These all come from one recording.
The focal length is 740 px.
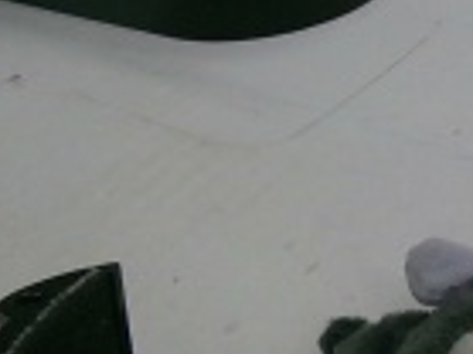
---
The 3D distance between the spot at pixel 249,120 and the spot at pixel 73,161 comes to 0.073 metres.
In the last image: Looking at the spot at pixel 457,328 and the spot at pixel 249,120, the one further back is the spot at pixel 249,120.
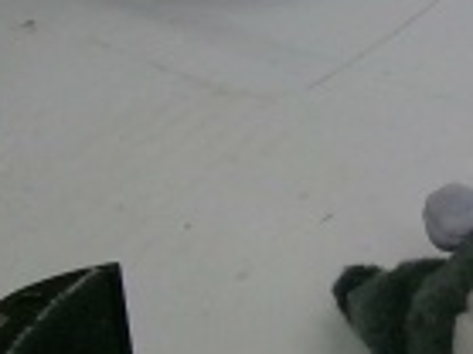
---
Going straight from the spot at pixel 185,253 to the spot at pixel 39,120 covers 0.113 metres.
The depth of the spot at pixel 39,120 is 0.318 metres.
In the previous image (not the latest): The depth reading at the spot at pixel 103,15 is 0.435 metres.
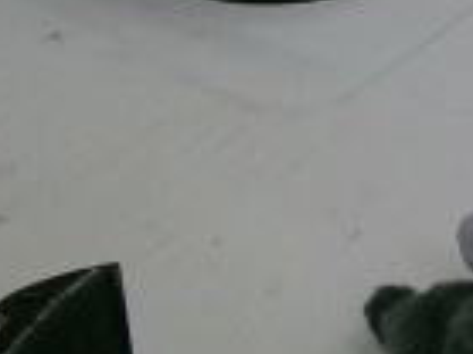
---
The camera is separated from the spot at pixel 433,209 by 0.230 metres.
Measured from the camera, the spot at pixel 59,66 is 0.368 metres away.
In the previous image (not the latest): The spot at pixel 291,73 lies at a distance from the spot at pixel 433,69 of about 0.058 metres.
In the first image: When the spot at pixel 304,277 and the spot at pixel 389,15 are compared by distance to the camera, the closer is the spot at pixel 304,277.
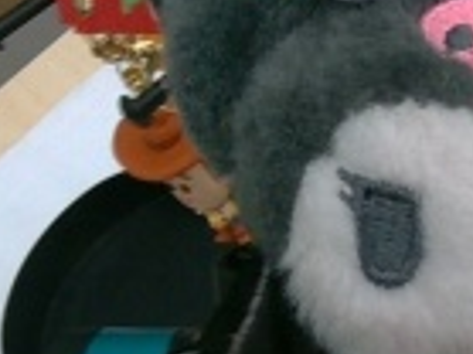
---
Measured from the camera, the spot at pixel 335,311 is 0.080 metres away.
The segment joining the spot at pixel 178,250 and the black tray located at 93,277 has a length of 0.047 metres.
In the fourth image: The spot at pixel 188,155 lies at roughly 0.267 metres from the camera.
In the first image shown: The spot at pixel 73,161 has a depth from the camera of 0.323 metres.
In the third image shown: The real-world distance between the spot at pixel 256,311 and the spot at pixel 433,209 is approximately 0.066 metres.
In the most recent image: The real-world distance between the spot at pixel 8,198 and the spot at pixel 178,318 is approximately 0.157 metres.
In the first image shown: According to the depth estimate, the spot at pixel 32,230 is 0.289 metres from the camera.
